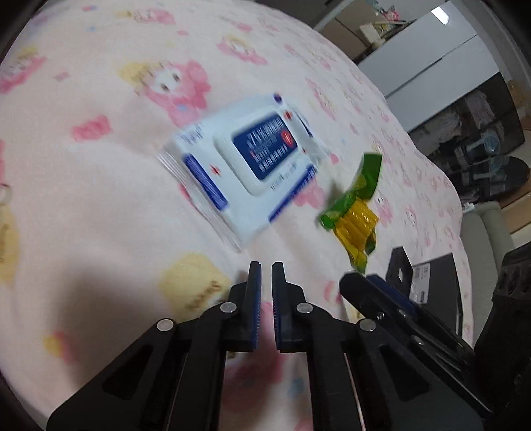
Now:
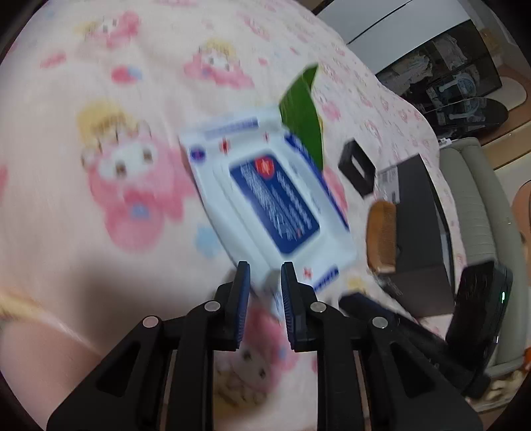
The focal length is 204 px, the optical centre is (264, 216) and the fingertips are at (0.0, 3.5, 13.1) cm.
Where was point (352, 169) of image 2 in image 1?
[396, 280]
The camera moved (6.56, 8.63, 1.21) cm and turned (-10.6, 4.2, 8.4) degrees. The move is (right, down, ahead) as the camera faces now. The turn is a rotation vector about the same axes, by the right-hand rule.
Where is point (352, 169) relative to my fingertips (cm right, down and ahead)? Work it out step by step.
Match in image 1: (396, 280)
Lens distortion: too large to triangulate
Estimated depth ≈ 26.2 cm
Right of the camera ≈ 12.4 cm
Down from the camera ≈ -6.5 cm
Offset = (right, down, depth) − fingertips = (12.4, -6.5, 26.2) − (0.0, 3.5, 13.1) = (12.4, -10.0, 13.1) cm
Would closing now pinch that exact spot? no
